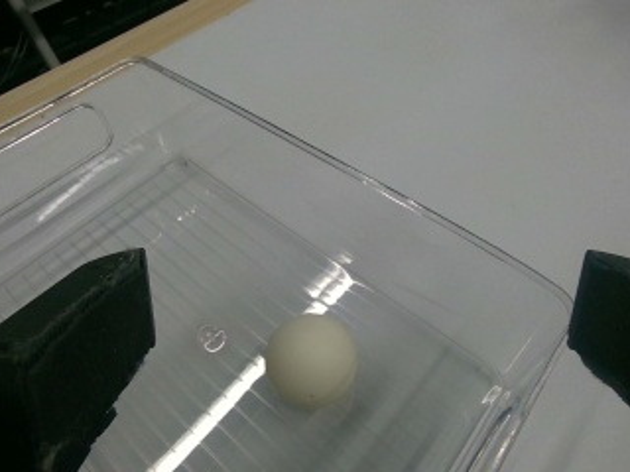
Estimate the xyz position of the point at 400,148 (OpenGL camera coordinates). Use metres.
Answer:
(0.062, 0.063, -0.308)

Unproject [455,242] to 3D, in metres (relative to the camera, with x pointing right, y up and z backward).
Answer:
(0.086, -0.004, -0.258)

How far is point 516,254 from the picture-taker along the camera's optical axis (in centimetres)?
25.1

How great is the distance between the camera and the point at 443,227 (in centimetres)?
26.6

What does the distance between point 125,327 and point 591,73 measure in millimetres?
404

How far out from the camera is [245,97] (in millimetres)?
356

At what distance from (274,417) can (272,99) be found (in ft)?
0.81

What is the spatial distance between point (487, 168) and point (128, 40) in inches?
15.56

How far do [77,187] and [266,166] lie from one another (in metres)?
0.13

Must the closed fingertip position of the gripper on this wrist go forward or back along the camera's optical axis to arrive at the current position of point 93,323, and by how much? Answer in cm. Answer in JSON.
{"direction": "back", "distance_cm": 4.5}

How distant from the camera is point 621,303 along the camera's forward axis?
7.5 centimetres

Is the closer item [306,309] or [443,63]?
[306,309]

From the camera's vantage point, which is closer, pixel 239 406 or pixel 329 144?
pixel 239 406

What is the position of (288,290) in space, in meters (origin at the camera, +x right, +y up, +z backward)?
(-0.015, -0.031, -0.245)

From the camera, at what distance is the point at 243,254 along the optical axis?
0.26 m

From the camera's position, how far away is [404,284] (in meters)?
0.24

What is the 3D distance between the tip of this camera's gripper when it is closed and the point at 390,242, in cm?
15.2

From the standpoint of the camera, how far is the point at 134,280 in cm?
8.1

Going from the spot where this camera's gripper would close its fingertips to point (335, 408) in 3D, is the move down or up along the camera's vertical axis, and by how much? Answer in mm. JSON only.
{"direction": "down", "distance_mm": 76}

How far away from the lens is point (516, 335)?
22.3 cm

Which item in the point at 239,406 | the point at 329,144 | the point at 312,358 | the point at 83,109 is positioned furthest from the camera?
the point at 83,109

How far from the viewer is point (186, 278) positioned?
0.832ft

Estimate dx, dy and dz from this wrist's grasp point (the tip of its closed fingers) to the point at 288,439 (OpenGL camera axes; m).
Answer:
(-0.024, -0.088, -0.087)

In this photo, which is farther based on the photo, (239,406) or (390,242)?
(390,242)

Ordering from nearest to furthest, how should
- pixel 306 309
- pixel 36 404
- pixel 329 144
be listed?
pixel 36 404 → pixel 306 309 → pixel 329 144

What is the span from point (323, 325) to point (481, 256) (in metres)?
0.11

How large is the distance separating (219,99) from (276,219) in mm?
139
